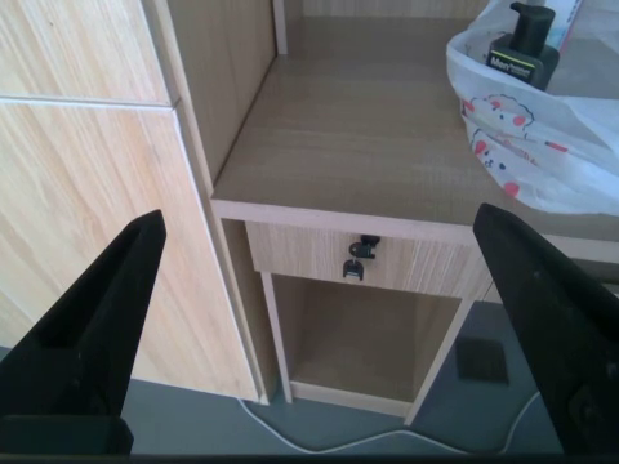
<question>Estimate how far from the lens the surface at 228,233 is.</question>
<answer>0.519 m</answer>
<question>Estimate how far from the lens the surface at 439,99 is.</question>
<answer>0.559 m</answer>
<question>Estimate how far from the lens the surface at 525,57 is.</question>
<answer>0.440 m</answer>
<question>Estimate how far from the lens the surface at 466,97 is.</question>
<answer>0.472 m</answer>
<question>Estimate how far from the lens the surface at 342,380 is.</question>
<answer>0.901 m</answer>
<question>Estimate how far from the lens the surface at 111,88 is.</question>
<answer>0.364 m</answer>
<question>How far is the surface at 521,407 from me, looking through this camera?</question>
<answer>0.974 m</answer>
<question>Please determine how far apart the surface at 525,57 and the surface at 439,99 are.</question>
<answer>0.129 m</answer>
